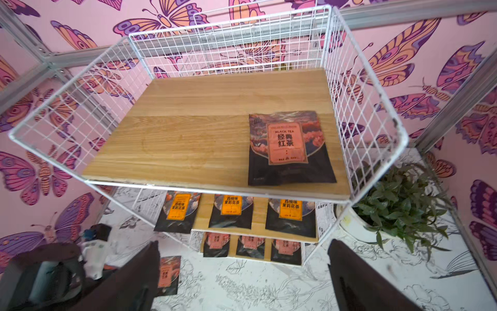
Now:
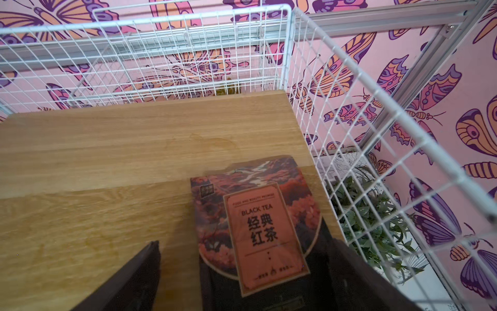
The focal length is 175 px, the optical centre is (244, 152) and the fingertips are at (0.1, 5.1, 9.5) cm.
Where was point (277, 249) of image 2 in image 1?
[291, 150]
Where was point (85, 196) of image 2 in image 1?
[197, 118]
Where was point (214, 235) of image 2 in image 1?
[258, 140]
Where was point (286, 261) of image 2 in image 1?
[295, 155]
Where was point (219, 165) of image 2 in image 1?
[269, 110]
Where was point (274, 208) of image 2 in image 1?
[294, 132]
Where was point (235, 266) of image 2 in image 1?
[267, 153]
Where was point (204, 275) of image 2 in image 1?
[251, 154]
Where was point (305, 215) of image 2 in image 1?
[313, 139]
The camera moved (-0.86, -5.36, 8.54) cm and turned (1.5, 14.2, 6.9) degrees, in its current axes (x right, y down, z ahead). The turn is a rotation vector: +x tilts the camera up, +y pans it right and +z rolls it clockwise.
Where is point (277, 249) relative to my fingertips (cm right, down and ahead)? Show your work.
In image 1: (291, 150)
Lens distortion: small
With the camera's turn undone = (291, 150) rotated by (-1.5, -14.2, -6.9) degrees = (246, 152)
Disparity in y = 152 − 249 = -97 px
Pixels from centre = 152 − 152 = 0 px
Depth = (focal length × move down − pixels from centre × move ahead) ÷ disparity = (175 × (-5.36) − 0 × 8.54) ÷ (-97) = (-938 − 0) ÷ (-97) = -938 ÷ (-97) = 9.7 cm
Right of the camera ≈ 1.8 cm
Down from the camera ≈ 5.0 cm
Offset = (right, down, depth) − fingertips = (1.8, 5.0, 9.7) − (0.1, 5.1, 9.5) = (1.7, -0.1, 0.2) cm
If I closed now, would that point be between the fingertips? yes
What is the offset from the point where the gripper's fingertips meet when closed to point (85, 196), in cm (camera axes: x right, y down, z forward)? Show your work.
In image 1: (197, 118)
Lens distortion: small, but non-square pixels can throw off triangulation
Depth ≈ 12.1 cm
Right of the camera = (x − centre x) × depth ÷ focal length = (85 − 244) × 12.1 ÷ 175 = -11.0 cm
Down from the camera = (y − centre y) × depth ÷ focal length = (196 − 152) × 12.1 ÷ 175 = 3.0 cm
Offset = (right, down, depth) − fingertips = (-11.0, 3.0, 12.1) − (0.1, 5.1, 9.5) = (-11.1, -2.1, 2.6) cm
If I closed now, would that point be between the fingertips? no
